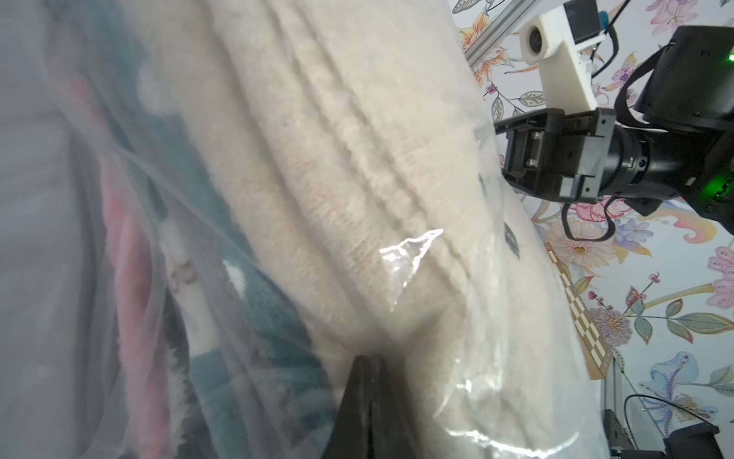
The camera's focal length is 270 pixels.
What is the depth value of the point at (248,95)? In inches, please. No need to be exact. 3 in
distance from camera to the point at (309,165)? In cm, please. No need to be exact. 7 cm
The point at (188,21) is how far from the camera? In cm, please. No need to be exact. 7 cm
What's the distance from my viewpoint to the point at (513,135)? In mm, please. 230 mm
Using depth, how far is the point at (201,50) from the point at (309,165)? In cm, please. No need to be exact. 4 cm
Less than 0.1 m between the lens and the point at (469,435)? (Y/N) Y
